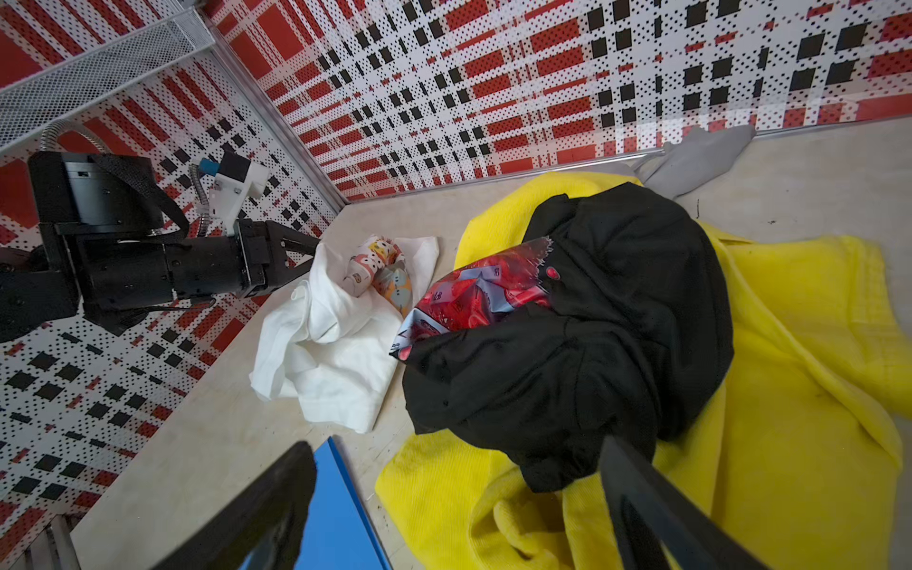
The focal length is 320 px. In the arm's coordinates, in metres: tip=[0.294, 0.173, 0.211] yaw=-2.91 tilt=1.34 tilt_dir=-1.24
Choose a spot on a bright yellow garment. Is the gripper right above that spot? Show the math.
Bright yellow garment: pixel (786, 460)
Where the gripper would land: (549, 551)
Offset right in the image ≈ 0.127 m
Offset up in the image ≈ 0.025 m
Image right, in the arm's axes = (cos(yaw), sin(yaw)) = (cos(-2.91), sin(-2.91)) = (-0.973, -0.230)
Image up, in the arm's axes = (-sin(yaw), cos(yaw)) = (0.230, -0.973)
Move = offset right × image right + offset up × image up = 0.127 × (-0.973, -0.230) + 0.025 × (0.230, -0.973) = (-0.118, -0.054) m
Target = tip + move = (0.294, 0.173) + (-0.118, -0.054) = (0.176, 0.119) m
Length of the move = √((-0.118)² + (-0.054)²) = 0.130 m
Lined up (within 0.02 m)? 0.130 ≥ 0.02, so no
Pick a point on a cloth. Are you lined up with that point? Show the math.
Cloth: pixel (324, 363)
Where the gripper would land: (549, 551)
Offset right in the image ≈ -0.237 m
Offset up in the image ≈ 0.193 m
Image right, in the arm's axes = (cos(yaw), sin(yaw)) = (cos(-2.91), sin(-2.91)) = (-0.973, -0.230)
Image up, in the arm's axes = (-sin(yaw), cos(yaw)) = (0.230, -0.973)
Move = offset right × image right + offset up × image up = -0.237 × (-0.973, -0.230) + 0.193 × (0.230, -0.973) = (0.275, -0.133) m
Target = tip + move = (0.294, 0.173) + (0.275, -0.133) = (0.569, 0.040) m
Length of the move = √(0.275² + (-0.133)²) = 0.305 m
Lined up (within 0.02 m)? 0.305 ≥ 0.02, so no
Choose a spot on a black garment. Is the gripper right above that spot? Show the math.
Black garment: pixel (615, 361)
Where the gripper would land: (549, 551)
Offset right in the image ≈ 0.063 m
Offset up in the image ≈ 0.070 m
Image right, in the arm's axes = (cos(yaw), sin(yaw)) = (cos(-2.91), sin(-2.91)) = (-0.973, -0.230)
Image up, in the arm's axes = (-sin(yaw), cos(yaw)) = (0.230, -0.973)
Move = offset right × image right + offset up × image up = 0.063 × (-0.973, -0.230) + 0.070 × (0.230, -0.973) = (-0.045, -0.083) m
Target = tip + move = (0.294, 0.173) + (-0.045, -0.083) = (0.249, 0.090) m
Length of the move = √((-0.045)² + (-0.083)²) = 0.094 m
Lined up (within 0.02 m)? 0.094 ≥ 0.02, so no
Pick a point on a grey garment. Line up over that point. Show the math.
Grey garment: pixel (672, 173)
Where the gripper would land: (549, 551)
Offset right in the image ≈ 0.218 m
Offset up in the image ≈ 0.330 m
Image right, in the arm's axes = (cos(yaw), sin(yaw)) = (cos(-2.91), sin(-2.91)) = (-0.973, -0.230)
Image up, in the arm's axes = (-sin(yaw), cos(yaw)) = (0.230, -0.973)
Move = offset right × image right + offset up × image up = 0.218 × (-0.973, -0.230) + 0.330 × (0.230, -0.973) = (-0.136, -0.371) m
Target = tip + move = (0.294, 0.173) + (-0.136, -0.371) = (0.158, -0.198) m
Length of the move = √((-0.136)² + (-0.371)²) = 0.395 m
Lined up before moving (within 0.02 m)? 0.395 ≥ 0.02, so no
